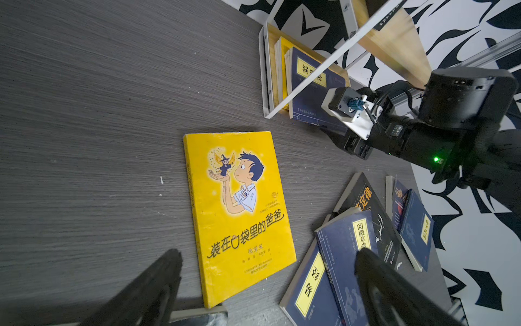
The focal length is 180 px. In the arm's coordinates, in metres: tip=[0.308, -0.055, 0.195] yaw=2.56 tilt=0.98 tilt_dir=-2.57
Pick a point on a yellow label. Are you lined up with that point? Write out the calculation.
Yellow label: pixel (306, 294)
Where the gripper would land, going straight down: (191, 247)
Error right in the picture ≈ 0.189 m
Error up in the picture ≈ -0.071 m
Picture right, in the arm's axes = (cos(yaw), sin(yaw)) = (cos(2.56), sin(2.56)) = (-0.836, 0.549)
Picture up, in the arm's axes = (-sin(yaw), cos(yaw)) = (-0.549, -0.836)
Move = error right · picture right + error up · picture up = 0.189 · (-0.836, 0.549) + (-0.071) · (-0.549, -0.836) = (-0.119, 0.163) m
Goal = tip + move = (0.308, -0.055) + (-0.119, 0.163) = (0.189, 0.108) m
Distance to move = √((-0.119)² + 0.163²) = 0.202 m
Lined up (within 0.02 m)? 0.202 ≥ 0.02, so no
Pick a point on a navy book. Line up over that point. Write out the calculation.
Navy book: pixel (346, 234)
Where the gripper would land, going straight down: (191, 247)
Error right in the picture ≈ 0.288 m
Error up in the picture ≈ 0.015 m
Picture right, in the arm's axes = (cos(yaw), sin(yaw)) = (cos(2.56), sin(2.56)) = (-0.836, 0.549)
Picture up, in the arm's axes = (-sin(yaw), cos(yaw)) = (-0.549, -0.836)
Move = error right · picture right + error up · picture up = 0.288 · (-0.836, 0.549) + 0.015 · (-0.549, -0.836) = (-0.249, 0.146) m
Goal = tip + move = (0.308, -0.055) + (-0.249, 0.146) = (0.059, 0.091) m
Distance to move = √((-0.249)² + 0.146²) = 0.289 m
Lined up before the move (within 0.02 m)? 0.289 ≥ 0.02, so no
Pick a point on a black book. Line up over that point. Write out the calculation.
Black book: pixel (359, 196)
Where the gripper would land, going straight down: (191, 247)
Error right in the picture ≈ 0.370 m
Error up in the picture ≈ 0.096 m
Picture right, in the arm's axes = (cos(yaw), sin(yaw)) = (cos(2.56), sin(2.56)) = (-0.836, 0.549)
Picture up, in the arm's axes = (-sin(yaw), cos(yaw)) = (-0.549, -0.836)
Move = error right · picture right + error up · picture up = 0.370 · (-0.836, 0.549) + 0.096 · (-0.549, -0.836) = (-0.362, 0.123) m
Goal = tip + move = (0.308, -0.055) + (-0.362, 0.123) = (-0.054, 0.068) m
Distance to move = √((-0.362)² + 0.123²) = 0.382 m
Lined up before the move (within 0.02 m)? 0.382 ≥ 0.02, so no
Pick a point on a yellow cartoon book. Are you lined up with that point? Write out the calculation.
Yellow cartoon book: pixel (241, 222)
Where the gripper would land, going straight down: (191, 247)
Error right in the picture ≈ 0.062 m
Error up in the picture ≈ 0.030 m
Picture right, in the arm's axes = (cos(yaw), sin(yaw)) = (cos(2.56), sin(2.56)) = (-0.836, 0.549)
Picture up, in the arm's axes = (-sin(yaw), cos(yaw)) = (-0.549, -0.836)
Move = error right · picture right + error up · picture up = 0.062 · (-0.836, 0.549) + 0.030 · (-0.549, -0.836) = (-0.068, 0.009) m
Goal = tip + move = (0.308, -0.055) + (-0.068, 0.009) = (0.240, -0.046) m
Distance to move = √((-0.068)² + 0.009²) = 0.069 m
Lined up (within 0.02 m)? 0.069 ≥ 0.02, so no
